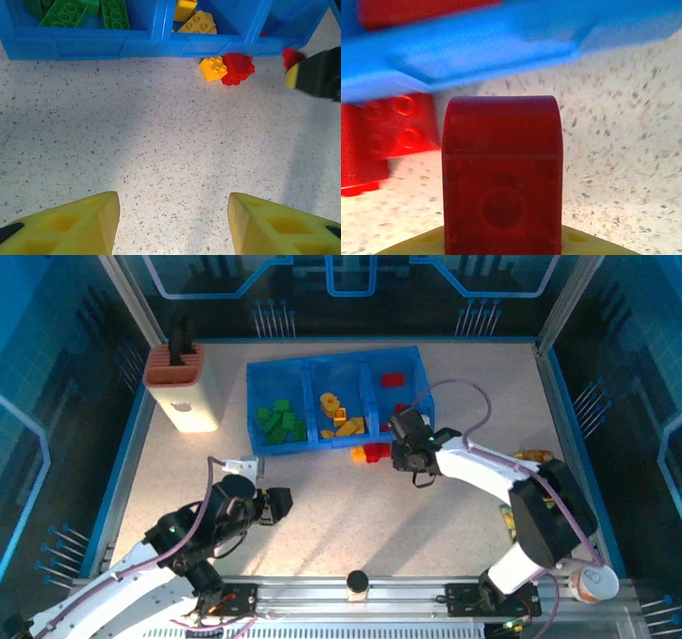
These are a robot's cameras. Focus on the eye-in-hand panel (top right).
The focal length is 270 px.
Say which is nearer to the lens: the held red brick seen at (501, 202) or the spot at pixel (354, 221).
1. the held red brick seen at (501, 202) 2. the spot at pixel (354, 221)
1
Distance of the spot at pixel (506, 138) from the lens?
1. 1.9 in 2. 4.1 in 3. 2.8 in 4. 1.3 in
3
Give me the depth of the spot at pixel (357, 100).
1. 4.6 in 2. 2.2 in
1
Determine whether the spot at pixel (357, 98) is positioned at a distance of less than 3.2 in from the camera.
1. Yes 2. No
2
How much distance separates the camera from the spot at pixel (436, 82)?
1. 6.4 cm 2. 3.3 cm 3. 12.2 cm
3
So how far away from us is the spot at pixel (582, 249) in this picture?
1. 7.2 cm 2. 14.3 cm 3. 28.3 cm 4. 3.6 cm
1
